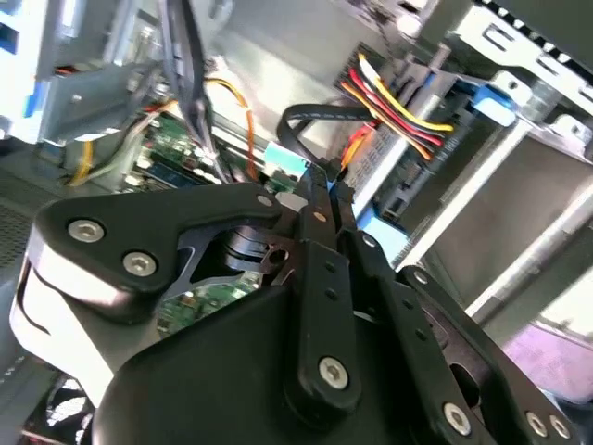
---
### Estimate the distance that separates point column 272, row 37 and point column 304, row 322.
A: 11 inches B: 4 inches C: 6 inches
A

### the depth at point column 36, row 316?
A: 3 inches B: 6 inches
A

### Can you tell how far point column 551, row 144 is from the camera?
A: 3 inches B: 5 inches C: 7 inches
C

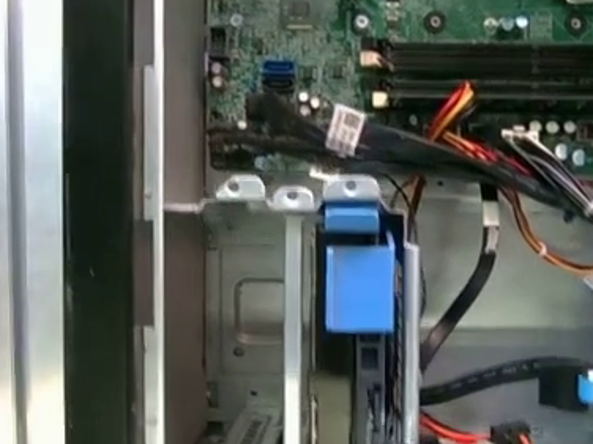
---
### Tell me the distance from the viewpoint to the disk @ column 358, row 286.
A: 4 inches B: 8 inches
B

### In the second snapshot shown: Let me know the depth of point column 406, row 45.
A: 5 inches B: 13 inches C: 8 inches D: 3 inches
B

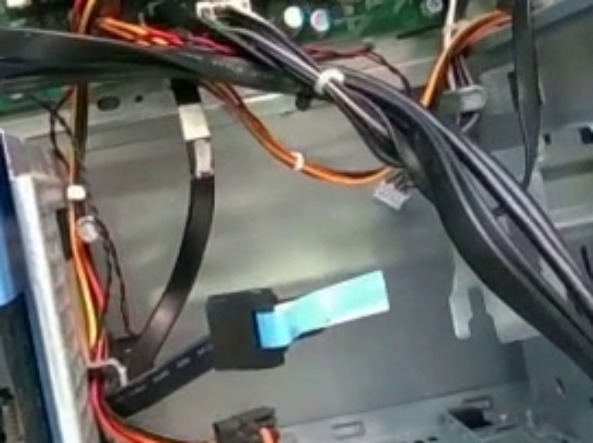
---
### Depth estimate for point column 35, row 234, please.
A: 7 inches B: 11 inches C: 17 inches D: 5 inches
A

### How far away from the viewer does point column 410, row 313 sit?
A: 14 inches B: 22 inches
A

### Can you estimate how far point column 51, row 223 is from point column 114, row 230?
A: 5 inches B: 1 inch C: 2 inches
A

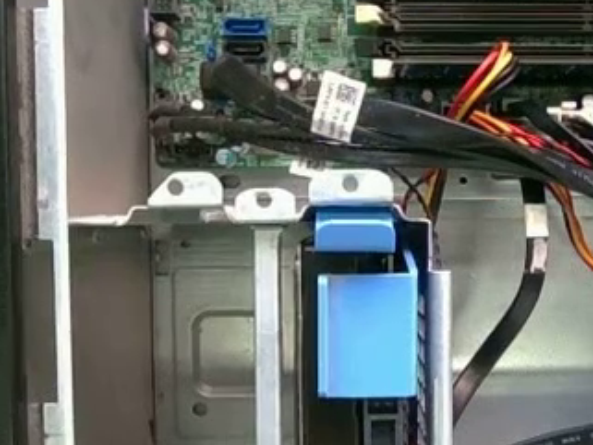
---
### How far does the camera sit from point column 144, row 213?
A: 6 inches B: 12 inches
A

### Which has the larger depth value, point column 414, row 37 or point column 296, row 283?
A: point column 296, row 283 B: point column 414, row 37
B

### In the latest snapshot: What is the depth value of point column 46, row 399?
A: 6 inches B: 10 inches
A

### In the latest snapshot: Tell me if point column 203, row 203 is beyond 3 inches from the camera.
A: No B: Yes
B

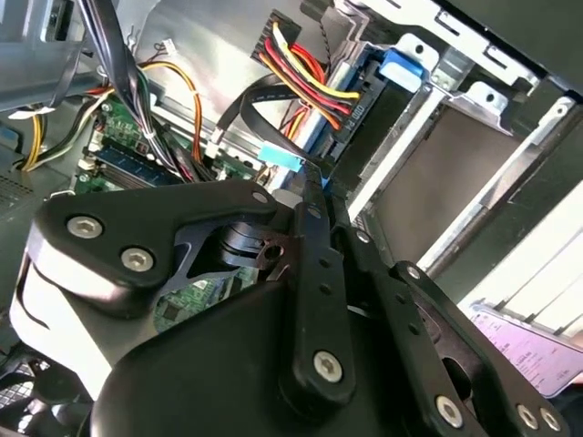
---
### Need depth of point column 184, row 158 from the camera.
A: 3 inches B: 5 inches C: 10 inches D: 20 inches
C

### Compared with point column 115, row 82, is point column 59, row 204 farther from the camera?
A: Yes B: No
B

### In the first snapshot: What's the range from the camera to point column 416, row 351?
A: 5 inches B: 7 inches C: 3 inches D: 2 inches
C

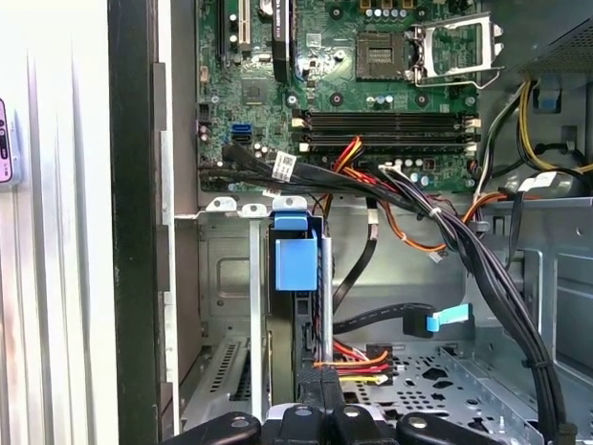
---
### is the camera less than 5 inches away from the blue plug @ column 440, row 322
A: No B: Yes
A

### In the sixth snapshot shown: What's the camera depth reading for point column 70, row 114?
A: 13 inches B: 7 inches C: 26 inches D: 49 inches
A

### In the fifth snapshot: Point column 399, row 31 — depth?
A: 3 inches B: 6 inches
B

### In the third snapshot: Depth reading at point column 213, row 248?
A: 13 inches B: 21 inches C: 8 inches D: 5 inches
A

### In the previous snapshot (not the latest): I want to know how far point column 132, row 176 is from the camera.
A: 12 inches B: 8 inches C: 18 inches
A

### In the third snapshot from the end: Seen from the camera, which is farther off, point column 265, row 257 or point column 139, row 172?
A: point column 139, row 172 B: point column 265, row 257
A

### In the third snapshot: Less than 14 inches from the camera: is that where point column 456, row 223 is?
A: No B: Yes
B

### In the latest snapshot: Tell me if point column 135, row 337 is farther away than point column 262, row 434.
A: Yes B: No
A

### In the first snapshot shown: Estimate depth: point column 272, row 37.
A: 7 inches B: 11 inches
B

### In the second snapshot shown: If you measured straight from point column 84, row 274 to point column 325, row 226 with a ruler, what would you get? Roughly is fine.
3 inches

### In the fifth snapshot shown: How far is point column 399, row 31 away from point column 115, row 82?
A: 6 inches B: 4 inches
A

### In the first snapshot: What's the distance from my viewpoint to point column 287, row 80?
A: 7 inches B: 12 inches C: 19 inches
B

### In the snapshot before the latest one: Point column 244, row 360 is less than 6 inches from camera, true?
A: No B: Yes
B

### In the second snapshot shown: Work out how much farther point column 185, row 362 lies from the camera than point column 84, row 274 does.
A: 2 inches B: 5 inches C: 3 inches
B

